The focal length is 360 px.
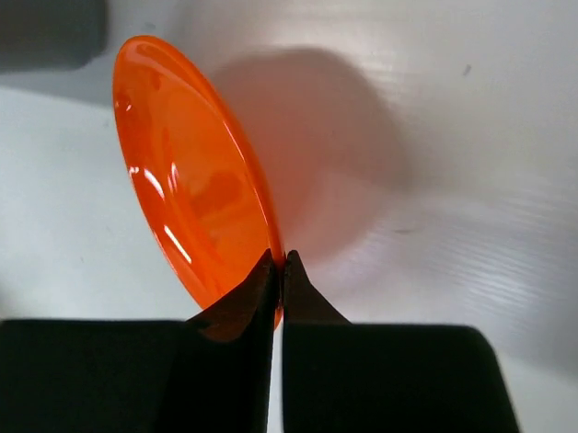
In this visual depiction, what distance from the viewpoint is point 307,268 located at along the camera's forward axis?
8.96 inches

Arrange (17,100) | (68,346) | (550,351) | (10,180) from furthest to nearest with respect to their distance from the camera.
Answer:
(10,180) → (17,100) → (550,351) → (68,346)

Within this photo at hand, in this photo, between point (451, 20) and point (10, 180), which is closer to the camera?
point (451, 20)

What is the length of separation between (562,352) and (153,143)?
0.234m

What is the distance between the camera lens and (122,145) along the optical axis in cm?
21.4

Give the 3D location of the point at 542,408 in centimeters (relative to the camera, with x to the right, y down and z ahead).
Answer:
(12.8, 9.7, 17.9)

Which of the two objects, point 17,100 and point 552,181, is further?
point 17,100

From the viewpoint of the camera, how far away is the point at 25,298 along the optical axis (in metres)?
0.490

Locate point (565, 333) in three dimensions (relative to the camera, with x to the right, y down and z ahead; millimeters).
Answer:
(128, 54, 163)

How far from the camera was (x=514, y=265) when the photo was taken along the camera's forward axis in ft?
0.541

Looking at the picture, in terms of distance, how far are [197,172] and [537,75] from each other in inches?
6.32

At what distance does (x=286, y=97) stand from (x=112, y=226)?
21.7cm

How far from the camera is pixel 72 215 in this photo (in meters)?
0.359

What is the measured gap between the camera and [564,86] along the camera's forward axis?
0.136 metres

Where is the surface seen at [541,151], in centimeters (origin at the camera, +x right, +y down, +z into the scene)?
(10.5, -2.7, 14.6)

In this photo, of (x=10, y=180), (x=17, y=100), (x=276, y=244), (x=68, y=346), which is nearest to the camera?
(x=68, y=346)

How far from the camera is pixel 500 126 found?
5.94 inches

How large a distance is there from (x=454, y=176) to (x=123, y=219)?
0.267 m

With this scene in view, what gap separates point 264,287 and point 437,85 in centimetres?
12.1

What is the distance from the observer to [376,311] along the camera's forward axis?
211mm

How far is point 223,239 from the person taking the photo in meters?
0.199

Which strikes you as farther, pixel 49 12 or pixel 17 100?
pixel 17 100

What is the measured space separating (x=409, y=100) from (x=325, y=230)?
0.278ft
